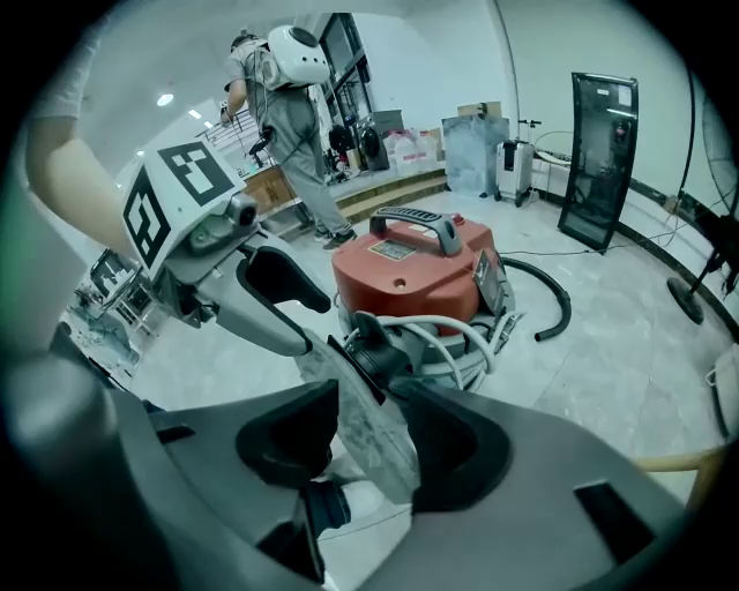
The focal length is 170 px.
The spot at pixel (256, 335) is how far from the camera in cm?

roughly 10.7 cm

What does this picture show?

A wide-angle view of a room with a red machine with a black handle and hoses on a shiny floor, gripper jaws holding a greyish see-through piece in front, and a person with a white backpack-like device standing behind.

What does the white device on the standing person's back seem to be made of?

Hard plastic

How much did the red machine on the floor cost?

I can't tell the machine's price from the photo.

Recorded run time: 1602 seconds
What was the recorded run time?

The recorded run time was 1602 seconds.

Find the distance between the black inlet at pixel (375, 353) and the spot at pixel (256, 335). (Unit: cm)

roughly 11.3 cm

